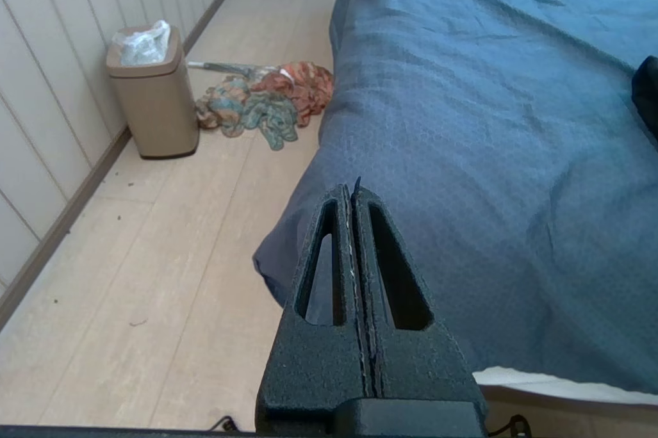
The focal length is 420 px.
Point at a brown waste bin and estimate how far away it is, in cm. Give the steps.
Position in the image: (154, 89)
Edges: (121, 105), (190, 88)
Span in pixels = sqrt((190 - 121)^2 + (105 - 88)^2) = 71 px
True span ≈ 18.9 cm
Depth = focal length * true span / span in pixels = 420 * 18.9 / 71 = 111.8 cm
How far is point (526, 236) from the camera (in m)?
0.347
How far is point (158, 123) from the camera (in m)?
1.176
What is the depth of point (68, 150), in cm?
110.1
